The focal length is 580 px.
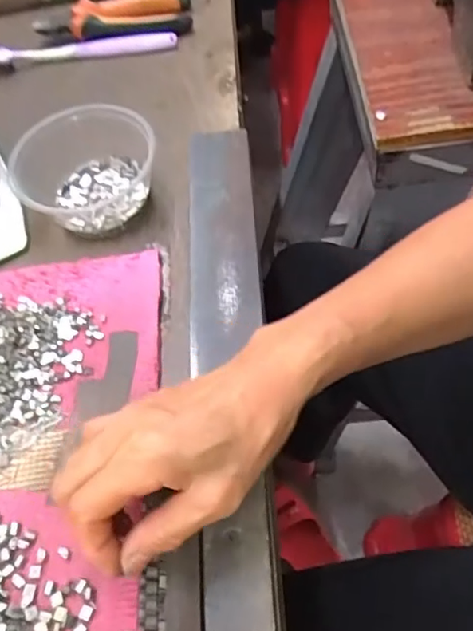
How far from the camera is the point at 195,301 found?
0.408 m

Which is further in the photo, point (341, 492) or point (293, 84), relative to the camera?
point (293, 84)

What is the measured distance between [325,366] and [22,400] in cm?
19.8

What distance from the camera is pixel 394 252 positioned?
1.126 feet

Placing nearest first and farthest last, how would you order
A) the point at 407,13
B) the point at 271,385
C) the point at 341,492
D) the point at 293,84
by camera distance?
the point at 271,385, the point at 407,13, the point at 341,492, the point at 293,84

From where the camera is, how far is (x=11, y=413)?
36.9cm

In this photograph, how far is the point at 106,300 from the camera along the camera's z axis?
0.405m

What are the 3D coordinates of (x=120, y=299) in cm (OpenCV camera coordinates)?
(-8.0, -1.1, 40.5)

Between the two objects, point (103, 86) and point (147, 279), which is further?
point (103, 86)

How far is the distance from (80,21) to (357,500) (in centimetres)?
83.9

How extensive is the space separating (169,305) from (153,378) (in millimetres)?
59

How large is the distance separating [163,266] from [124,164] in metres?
0.100

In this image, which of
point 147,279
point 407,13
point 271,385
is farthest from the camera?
point 407,13

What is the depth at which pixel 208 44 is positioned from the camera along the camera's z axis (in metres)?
0.563

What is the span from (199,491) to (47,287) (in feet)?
0.704

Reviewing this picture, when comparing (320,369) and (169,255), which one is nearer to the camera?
(320,369)

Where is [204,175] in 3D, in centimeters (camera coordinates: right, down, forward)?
(-2.5, -11.2, 46.9)

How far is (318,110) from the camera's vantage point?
33.30 inches

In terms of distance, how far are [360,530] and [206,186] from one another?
0.747 m

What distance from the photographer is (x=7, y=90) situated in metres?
0.575

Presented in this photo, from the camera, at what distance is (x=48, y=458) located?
356 millimetres

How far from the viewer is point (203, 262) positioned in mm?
427

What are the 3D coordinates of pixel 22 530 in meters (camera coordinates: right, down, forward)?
(-0.120, 0.121, 0.331)
